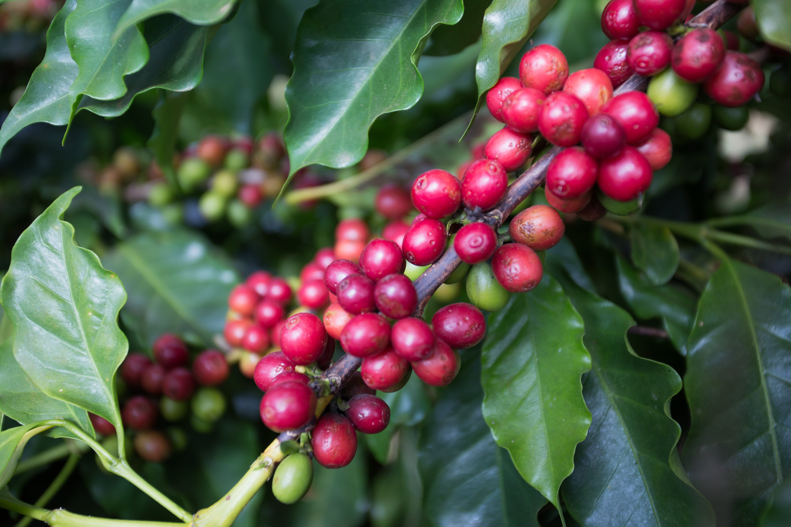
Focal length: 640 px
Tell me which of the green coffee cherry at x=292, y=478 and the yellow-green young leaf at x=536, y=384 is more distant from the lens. The yellow-green young leaf.
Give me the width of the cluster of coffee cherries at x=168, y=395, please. Approximately 60 millimetres.
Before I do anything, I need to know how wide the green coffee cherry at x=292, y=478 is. Approximately 10 millimetres.
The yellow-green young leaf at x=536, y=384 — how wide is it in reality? Approximately 33 millimetres.
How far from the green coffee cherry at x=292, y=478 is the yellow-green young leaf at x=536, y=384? Approximately 91 millimetres.
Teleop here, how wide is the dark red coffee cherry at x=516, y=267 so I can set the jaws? Approximately 14 millimetres.
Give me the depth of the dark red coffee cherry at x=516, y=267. Approximately 169 millimetres.
